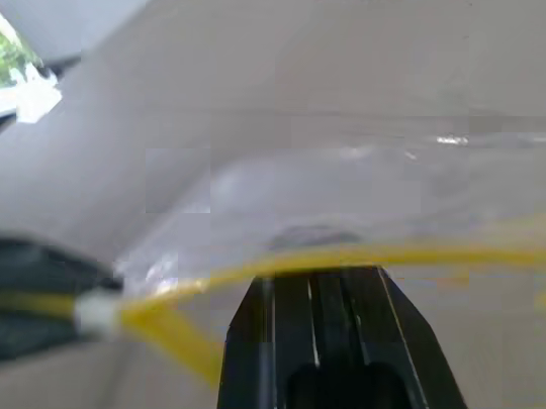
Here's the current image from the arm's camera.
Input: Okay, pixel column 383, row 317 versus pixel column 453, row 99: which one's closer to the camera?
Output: pixel column 383, row 317
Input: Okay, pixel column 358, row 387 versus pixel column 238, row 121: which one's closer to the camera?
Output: pixel column 358, row 387
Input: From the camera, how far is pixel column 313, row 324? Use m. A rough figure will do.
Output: 0.07
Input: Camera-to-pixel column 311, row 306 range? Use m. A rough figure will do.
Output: 0.07
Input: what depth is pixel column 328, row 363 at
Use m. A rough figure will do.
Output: 0.06
